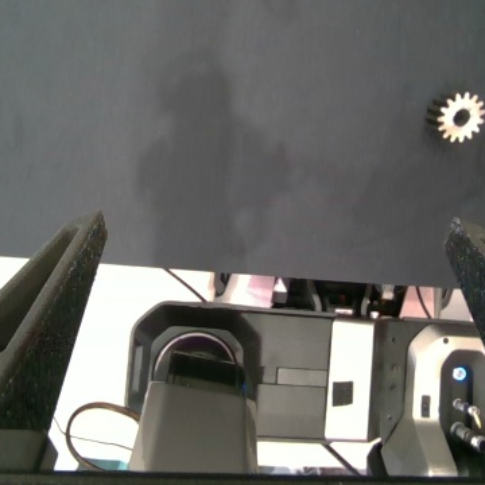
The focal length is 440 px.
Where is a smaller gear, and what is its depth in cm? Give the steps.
Pixel: (457, 112)
Opposite edges: (451, 96), (463, 142)
Span in pixels = sqrt((463 - 451)^2 + (142 - 96)^2) = 48 px
Actual span ≈ 4.1 cm
Distance = focal length * actual span / span in pixels = 440 * 4.1 / 48 = 37.6 cm
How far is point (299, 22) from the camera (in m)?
0.360
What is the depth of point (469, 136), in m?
0.381
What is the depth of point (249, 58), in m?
0.369
